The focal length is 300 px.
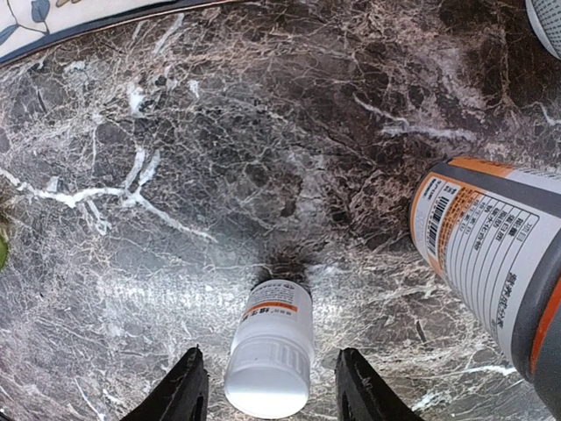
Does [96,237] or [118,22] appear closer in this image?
[118,22]

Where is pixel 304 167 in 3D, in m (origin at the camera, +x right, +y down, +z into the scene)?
(0.014, -0.018, 0.126)

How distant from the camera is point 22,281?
16.4 cm

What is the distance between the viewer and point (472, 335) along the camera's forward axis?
13.8 centimetres

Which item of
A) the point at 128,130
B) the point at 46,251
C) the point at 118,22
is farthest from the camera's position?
the point at 46,251

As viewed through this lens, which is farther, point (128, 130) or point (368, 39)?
point (128, 130)

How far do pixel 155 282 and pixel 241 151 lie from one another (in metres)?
0.083

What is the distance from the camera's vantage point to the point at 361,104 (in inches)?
4.61

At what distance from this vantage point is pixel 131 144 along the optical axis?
0.131 m

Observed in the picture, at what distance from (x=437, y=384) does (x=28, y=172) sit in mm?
287

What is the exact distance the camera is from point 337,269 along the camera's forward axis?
5.34 inches

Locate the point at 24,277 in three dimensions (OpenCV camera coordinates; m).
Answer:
(-0.181, 0.048, 0.163)

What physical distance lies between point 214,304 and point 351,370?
0.085m

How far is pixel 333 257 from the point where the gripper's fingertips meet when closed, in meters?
0.058

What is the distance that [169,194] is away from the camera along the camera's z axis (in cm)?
13.5

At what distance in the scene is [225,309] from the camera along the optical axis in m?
0.147

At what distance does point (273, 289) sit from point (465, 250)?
8.1 centimetres

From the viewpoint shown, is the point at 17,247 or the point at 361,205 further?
the point at 17,247

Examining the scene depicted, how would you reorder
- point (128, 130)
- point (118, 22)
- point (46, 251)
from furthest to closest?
point (46, 251) > point (128, 130) > point (118, 22)

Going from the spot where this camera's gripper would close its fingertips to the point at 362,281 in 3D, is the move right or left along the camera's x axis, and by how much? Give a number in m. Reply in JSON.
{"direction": "right", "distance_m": 0.042}

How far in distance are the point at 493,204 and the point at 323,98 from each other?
0.079 metres

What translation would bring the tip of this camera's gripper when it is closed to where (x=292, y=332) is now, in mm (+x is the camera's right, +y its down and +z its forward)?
(7, -9, 7)

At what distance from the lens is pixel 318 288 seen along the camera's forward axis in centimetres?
13.9

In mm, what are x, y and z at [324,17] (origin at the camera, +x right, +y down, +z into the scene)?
(22, -83, 109)

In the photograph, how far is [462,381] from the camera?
0.146 meters

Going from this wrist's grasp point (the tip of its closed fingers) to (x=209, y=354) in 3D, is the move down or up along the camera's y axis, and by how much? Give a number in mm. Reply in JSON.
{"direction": "down", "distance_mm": 30}

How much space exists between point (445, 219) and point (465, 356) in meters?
0.116
